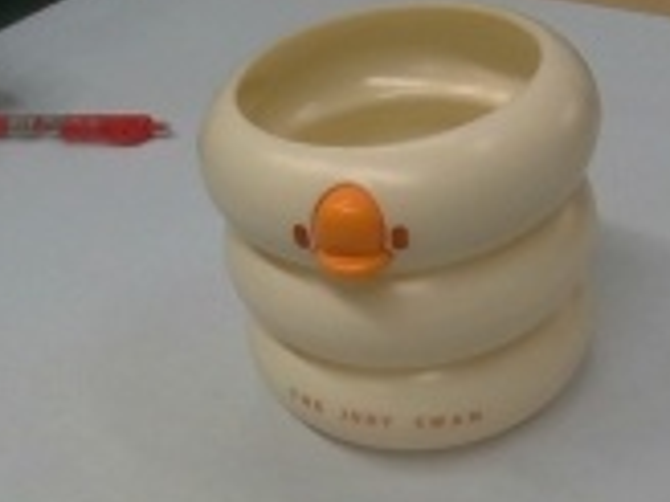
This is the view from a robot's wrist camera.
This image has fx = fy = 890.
(1) How far into the scene is point (18, 169), counting from the camera? Give it in cm.
Solution: 42.5
(2) Give me the depth of point (631, 165). Give it in cm.
Solution: 35.2
(3) From point (475, 75), how far is point (631, 165)? Give it in cm.
Solution: 11.1
(4) what is distance of point (488, 14) to the camera
Give it in cm.
Solution: 25.1
(5) For this image, determine the depth of point (324, 365). Give it in cm.
Solution: 23.9
